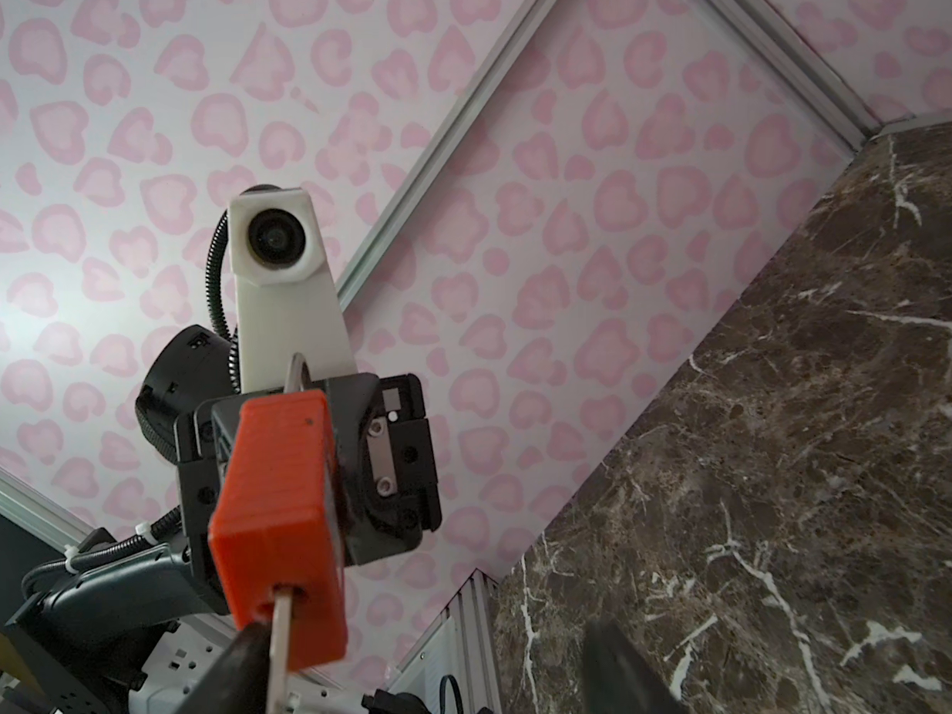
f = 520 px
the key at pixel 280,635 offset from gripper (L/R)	Left by 1.0 in
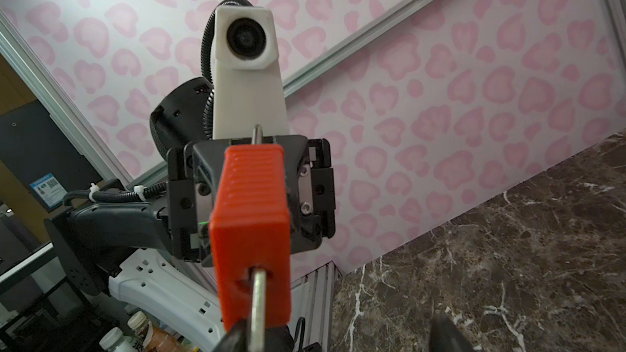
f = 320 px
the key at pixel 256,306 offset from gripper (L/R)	Left by 0.8 in
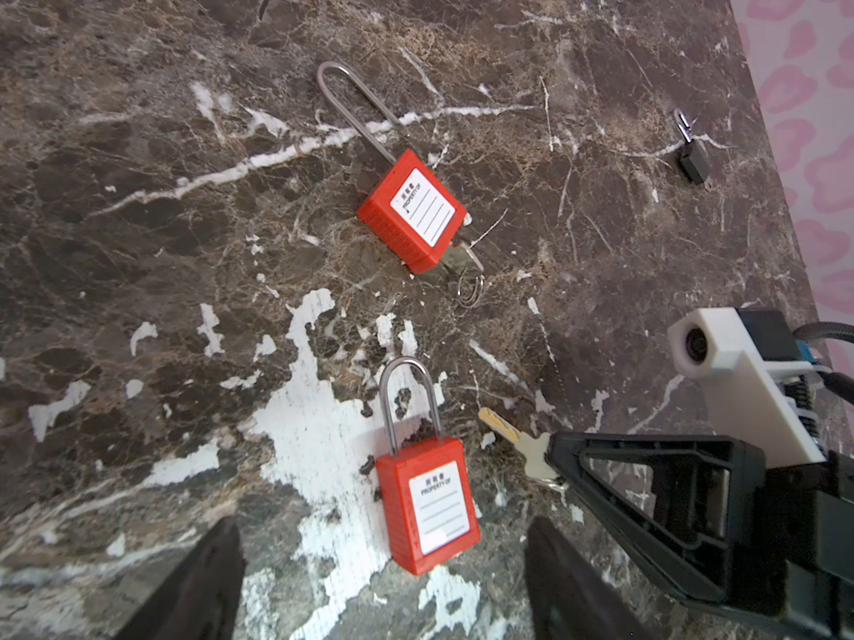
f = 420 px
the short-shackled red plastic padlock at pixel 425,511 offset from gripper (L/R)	Right by 0.9 in
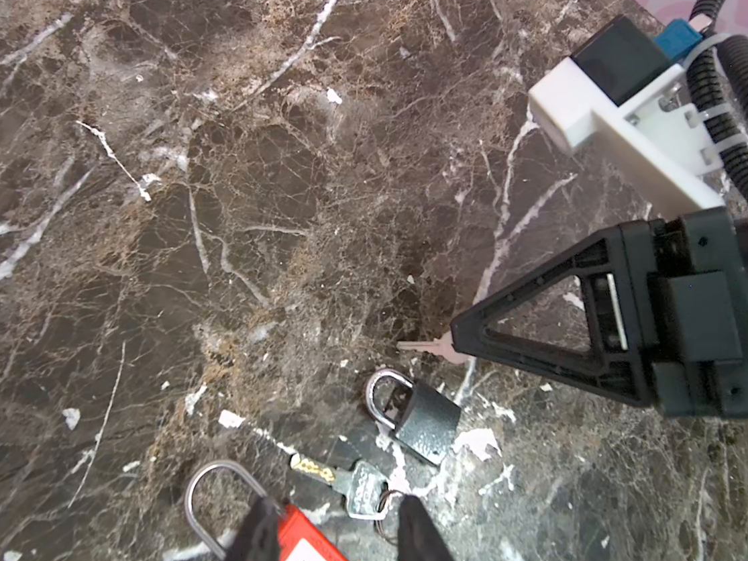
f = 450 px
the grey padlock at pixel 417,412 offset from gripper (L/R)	Right by 1.7 in
